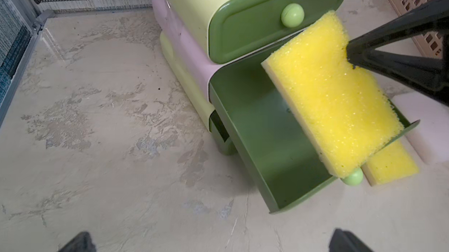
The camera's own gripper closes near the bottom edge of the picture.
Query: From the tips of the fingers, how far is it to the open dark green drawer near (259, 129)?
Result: approx 0.227m
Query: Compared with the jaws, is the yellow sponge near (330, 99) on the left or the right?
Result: Should be right.
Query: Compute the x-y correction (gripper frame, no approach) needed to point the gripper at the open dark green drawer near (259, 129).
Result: It's 0.055m right and 0.078m down.
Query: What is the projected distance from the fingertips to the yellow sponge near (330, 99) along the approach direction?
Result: Around 0.116m forward.
